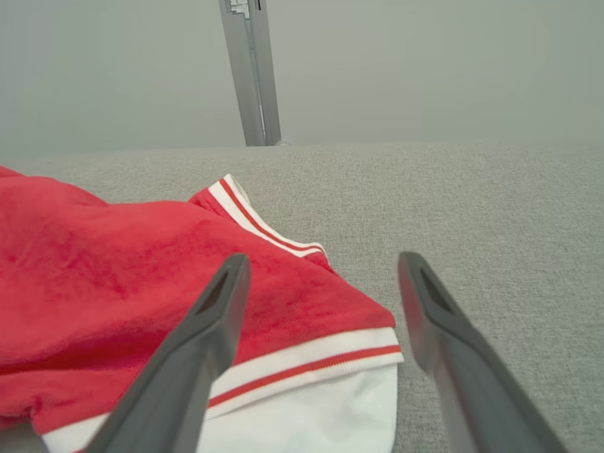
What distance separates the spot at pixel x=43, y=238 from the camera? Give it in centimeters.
20.4cm
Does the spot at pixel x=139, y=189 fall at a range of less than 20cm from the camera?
no
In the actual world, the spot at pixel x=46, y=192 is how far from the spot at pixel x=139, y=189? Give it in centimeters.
11.6cm
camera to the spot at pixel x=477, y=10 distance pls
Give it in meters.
0.578m
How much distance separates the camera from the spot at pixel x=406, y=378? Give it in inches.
6.8in
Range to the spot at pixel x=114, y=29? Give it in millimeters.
643mm
